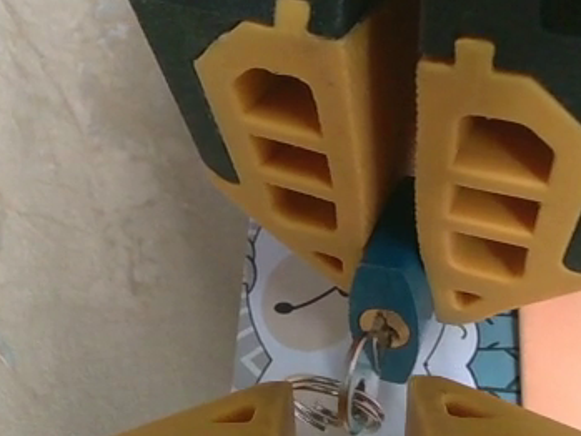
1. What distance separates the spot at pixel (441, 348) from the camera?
From the viewpoint of this photo, the spot at pixel (441, 348) is 12.2cm away.
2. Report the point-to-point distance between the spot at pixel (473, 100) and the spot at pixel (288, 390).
The 3D distance between the spot at pixel (473, 100) and the spot at pixel (288, 390) comes to 4.7cm.
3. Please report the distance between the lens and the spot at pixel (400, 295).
From the viewpoint of this photo, the spot at pixel (400, 295) is 9.7cm away.
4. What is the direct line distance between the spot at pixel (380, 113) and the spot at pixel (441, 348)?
The distance of the spot at pixel (380, 113) from the spot at pixel (441, 348) is about 5.7cm.
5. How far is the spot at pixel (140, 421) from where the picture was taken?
The scene depth at the spot at pixel (140, 421) is 20.2cm.
